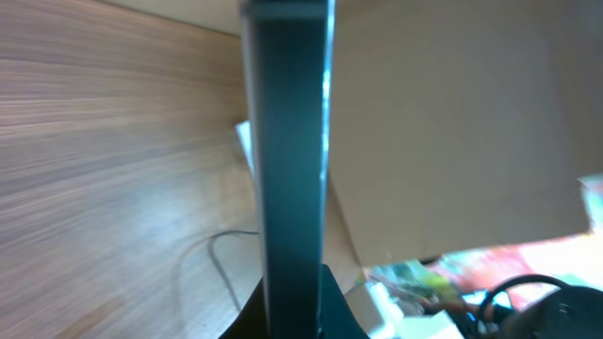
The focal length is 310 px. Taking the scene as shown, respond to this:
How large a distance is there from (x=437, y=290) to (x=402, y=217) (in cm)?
181.6

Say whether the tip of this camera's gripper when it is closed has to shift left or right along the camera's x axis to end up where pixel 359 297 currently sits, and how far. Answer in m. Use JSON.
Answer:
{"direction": "right", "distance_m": 0.038}

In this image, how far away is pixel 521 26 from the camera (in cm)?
72.6

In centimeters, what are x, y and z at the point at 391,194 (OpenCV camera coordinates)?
(28.1, 7.5, 95.9)

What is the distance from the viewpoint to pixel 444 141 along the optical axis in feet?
2.818

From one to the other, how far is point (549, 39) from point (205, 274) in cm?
90.5

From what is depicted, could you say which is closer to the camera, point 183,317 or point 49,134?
point 49,134

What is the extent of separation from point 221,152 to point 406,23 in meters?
0.610

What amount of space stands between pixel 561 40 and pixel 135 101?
91.0 cm

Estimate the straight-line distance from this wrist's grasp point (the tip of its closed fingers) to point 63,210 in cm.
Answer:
34.3

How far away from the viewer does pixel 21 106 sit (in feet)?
1.034

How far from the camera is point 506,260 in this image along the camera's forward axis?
218.8cm

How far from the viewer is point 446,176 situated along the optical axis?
0.883 metres

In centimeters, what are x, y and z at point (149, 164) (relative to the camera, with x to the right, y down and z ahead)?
(-21.7, -0.9, 43.3)

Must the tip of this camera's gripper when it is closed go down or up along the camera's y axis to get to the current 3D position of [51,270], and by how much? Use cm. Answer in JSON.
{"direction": "down", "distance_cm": 6.7}

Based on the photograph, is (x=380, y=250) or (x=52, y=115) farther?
(x=380, y=250)

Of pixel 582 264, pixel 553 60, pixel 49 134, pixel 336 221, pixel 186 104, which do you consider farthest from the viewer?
pixel 582 264

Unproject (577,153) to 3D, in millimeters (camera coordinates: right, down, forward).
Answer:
(685, -41, 752)

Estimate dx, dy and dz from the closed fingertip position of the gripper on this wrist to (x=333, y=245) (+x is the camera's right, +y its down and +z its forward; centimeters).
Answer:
(9.3, 19.0, 81.8)

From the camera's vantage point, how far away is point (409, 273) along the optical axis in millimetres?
2440

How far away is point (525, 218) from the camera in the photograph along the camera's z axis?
2.745ft

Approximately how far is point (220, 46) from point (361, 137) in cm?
48.7

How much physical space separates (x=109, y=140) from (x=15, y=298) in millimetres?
194

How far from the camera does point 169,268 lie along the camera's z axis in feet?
1.370

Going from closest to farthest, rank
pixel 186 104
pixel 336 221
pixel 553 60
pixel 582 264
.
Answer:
1. pixel 186 104
2. pixel 553 60
3. pixel 336 221
4. pixel 582 264

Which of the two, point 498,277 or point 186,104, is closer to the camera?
point 186,104

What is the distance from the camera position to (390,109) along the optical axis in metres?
0.888
